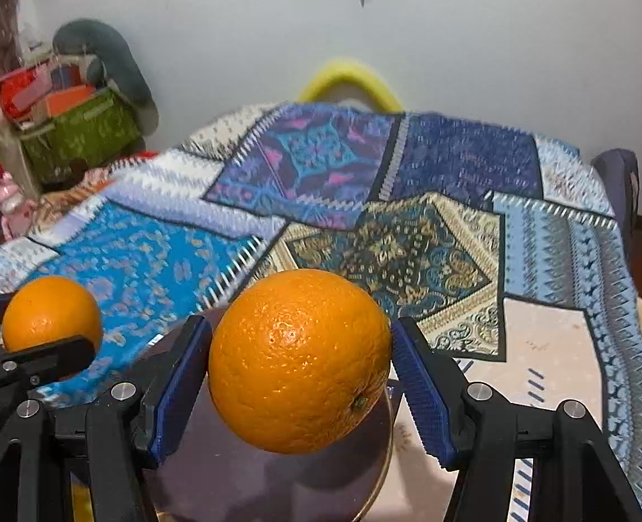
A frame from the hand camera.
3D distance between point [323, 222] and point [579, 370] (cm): 30
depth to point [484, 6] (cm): 79
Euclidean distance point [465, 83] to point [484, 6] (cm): 29
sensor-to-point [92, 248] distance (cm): 33
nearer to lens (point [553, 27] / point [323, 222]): point [323, 222]
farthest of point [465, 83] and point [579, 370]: point [465, 83]
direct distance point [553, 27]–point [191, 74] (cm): 140
